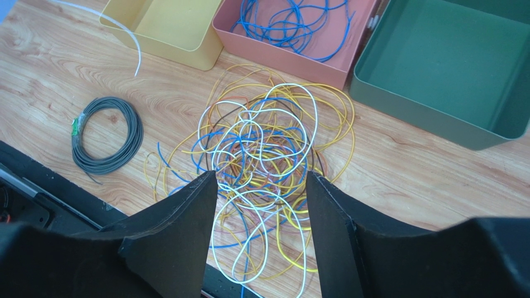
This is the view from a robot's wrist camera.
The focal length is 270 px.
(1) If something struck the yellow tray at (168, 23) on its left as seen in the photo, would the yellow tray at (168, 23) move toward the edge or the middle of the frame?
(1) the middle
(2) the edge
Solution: (1) the middle
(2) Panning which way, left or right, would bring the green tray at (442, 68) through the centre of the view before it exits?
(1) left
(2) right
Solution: (2) right
